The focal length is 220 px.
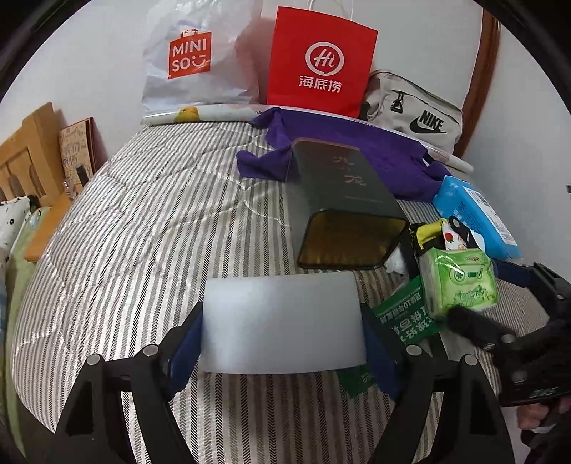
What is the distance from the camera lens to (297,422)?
0.10 metres

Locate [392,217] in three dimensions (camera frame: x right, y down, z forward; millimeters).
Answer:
(76, -21, 137)

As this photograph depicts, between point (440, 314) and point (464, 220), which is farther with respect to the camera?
point (464, 220)

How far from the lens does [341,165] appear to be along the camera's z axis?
6.74 inches

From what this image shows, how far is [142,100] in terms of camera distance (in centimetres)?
31.9

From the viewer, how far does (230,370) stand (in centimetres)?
8.9

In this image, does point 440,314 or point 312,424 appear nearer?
point 312,424

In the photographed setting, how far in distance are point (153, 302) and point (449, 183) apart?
37.5 cm

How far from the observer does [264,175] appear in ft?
0.81

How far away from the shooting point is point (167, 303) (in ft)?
0.46

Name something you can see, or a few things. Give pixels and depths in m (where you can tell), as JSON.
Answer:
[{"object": "red paper bag", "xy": [321, 60]}, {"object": "bed", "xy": [142, 221], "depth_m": 0.187}, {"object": "white Miniso bag", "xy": [192, 60]}, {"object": "purple cloth", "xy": [385, 157], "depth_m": 0.354}, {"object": "grey Nike bag", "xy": [410, 106], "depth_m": 0.392}, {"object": "dark tin box", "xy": [342, 199], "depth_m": 0.138}]

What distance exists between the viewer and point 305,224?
144 mm

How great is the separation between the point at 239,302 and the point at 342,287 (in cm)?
5.1

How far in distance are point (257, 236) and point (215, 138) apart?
0.23 metres

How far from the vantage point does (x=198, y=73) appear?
285 mm

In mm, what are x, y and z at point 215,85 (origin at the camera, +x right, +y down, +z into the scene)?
(-125, -307, 317)

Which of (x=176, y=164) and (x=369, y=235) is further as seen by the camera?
(x=176, y=164)

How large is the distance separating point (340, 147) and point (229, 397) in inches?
9.15
